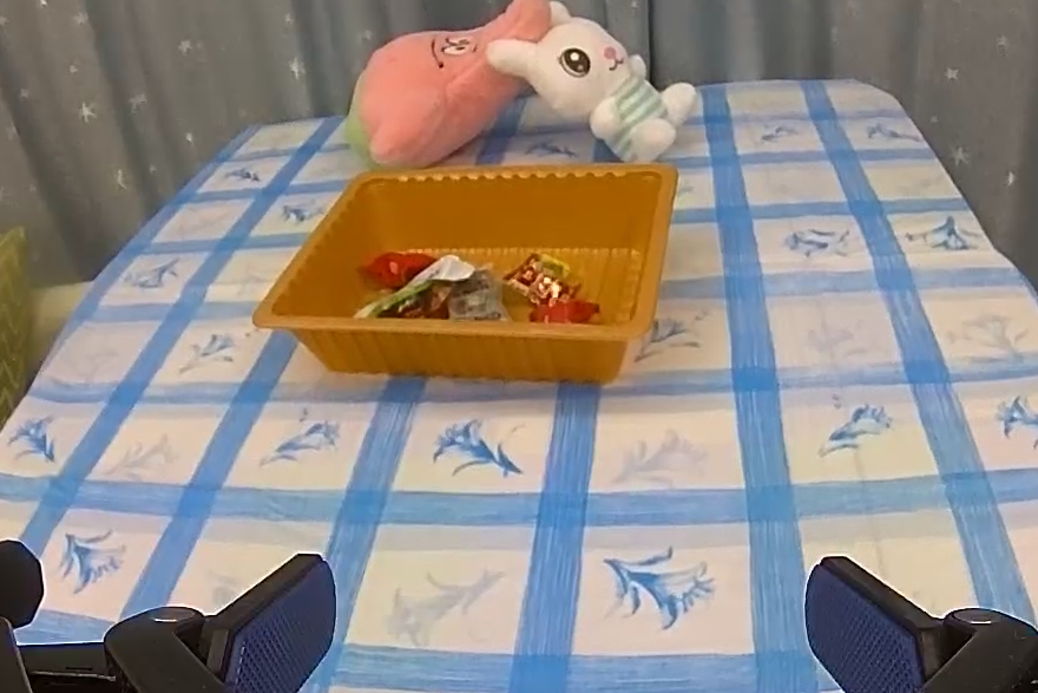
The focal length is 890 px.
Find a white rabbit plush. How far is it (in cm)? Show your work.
Position in the image: (576, 65)
Opposite edges: (534, 41), (675, 134)
Apparent size = √((675 - 534)² + (134 - 41)²) = 169 px
Actual size ≈ 15.5 cm
Distance from the camera = focal length · actual size / apparent size = 890 · 15.5 / 169 = 81.6 cm
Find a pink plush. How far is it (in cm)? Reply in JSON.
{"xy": [426, 97], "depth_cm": 80.2}
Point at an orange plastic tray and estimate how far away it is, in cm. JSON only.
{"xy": [603, 220], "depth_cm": 68.8}
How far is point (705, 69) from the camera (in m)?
1.01
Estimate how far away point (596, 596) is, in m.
0.44
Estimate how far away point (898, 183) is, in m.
0.75
